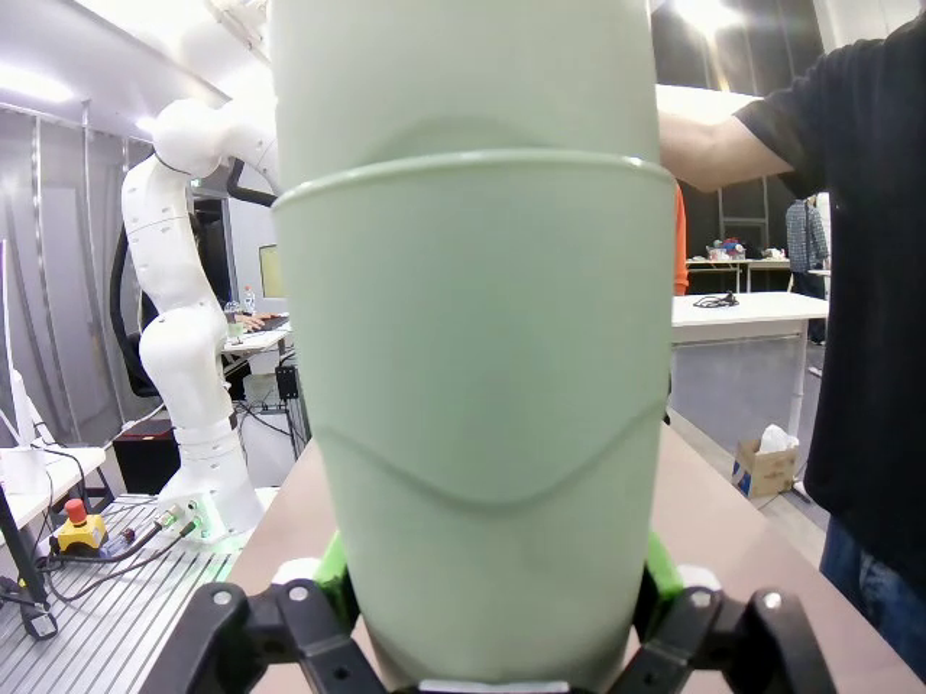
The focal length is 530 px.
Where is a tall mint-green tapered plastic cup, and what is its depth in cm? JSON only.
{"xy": [481, 295], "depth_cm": 6.6}
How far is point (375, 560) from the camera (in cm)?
8.7
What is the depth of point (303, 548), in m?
0.58
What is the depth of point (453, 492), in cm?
7.5
